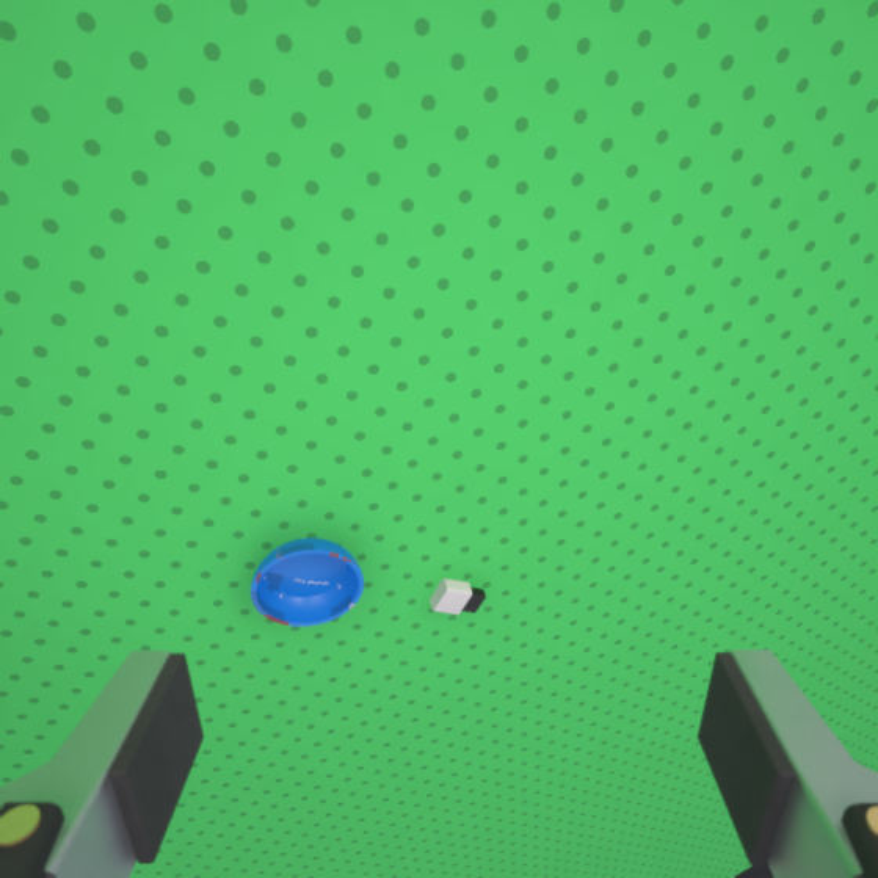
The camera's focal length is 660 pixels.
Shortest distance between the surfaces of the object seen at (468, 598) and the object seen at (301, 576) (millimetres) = 54
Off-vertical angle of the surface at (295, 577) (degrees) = 90
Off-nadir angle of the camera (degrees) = 38
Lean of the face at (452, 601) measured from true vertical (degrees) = 89
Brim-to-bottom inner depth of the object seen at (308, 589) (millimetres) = 15
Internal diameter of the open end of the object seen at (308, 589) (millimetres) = 55
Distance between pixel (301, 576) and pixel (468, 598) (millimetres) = 102
